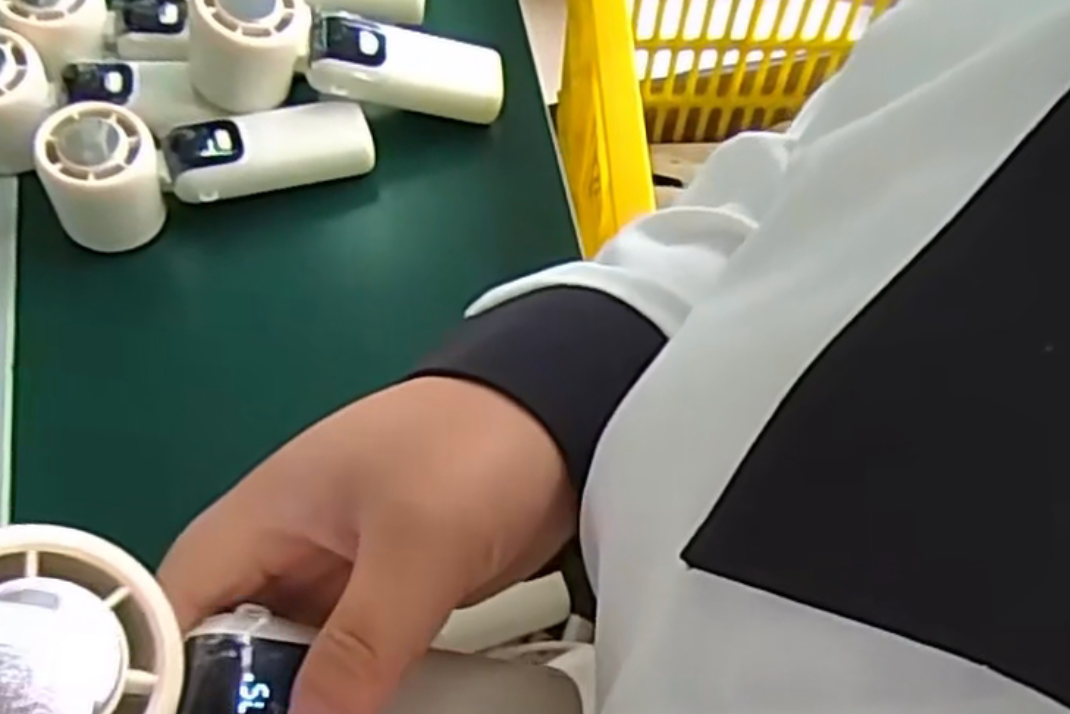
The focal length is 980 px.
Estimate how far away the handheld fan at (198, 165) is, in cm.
51.9
